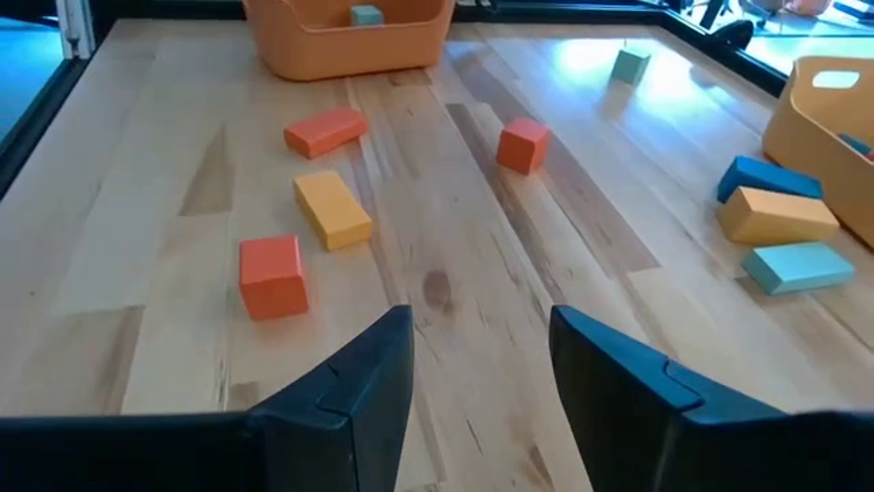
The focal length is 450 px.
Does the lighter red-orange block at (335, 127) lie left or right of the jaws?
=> left
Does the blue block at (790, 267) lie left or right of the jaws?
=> right
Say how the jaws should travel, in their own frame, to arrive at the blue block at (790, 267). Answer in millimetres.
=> 211 right, 56 down and 166 forward
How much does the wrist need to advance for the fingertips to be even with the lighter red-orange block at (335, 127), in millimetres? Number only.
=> 260
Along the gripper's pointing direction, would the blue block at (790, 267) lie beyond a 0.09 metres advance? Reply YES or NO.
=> YES
